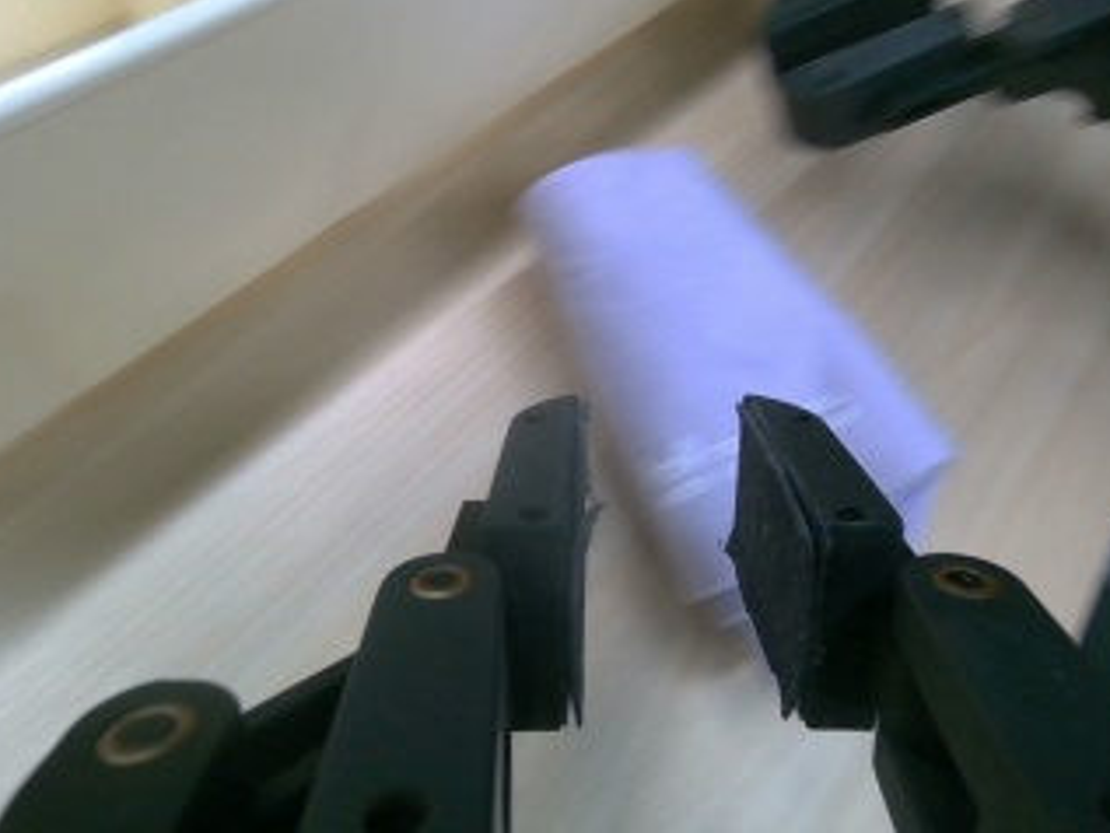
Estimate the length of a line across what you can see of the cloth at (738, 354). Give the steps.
Actual size ≈ 5.1 cm
Edges: (608, 429), (833, 301)
Size in pixels = sqrt((833 - 608)^2 + (429 - 301)^2) = 259 px
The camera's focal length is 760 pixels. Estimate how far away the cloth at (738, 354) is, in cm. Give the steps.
Distance = focal length * actual size / size in pixels = 760 * 5.1 / 259 = 15.0 cm
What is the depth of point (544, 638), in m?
0.068
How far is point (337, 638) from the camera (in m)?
0.136
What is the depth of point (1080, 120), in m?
0.278
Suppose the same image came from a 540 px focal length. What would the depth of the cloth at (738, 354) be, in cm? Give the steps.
Distance = focal length * actual size / size in pixels = 540 * 5.1 / 259 = 10.6 cm
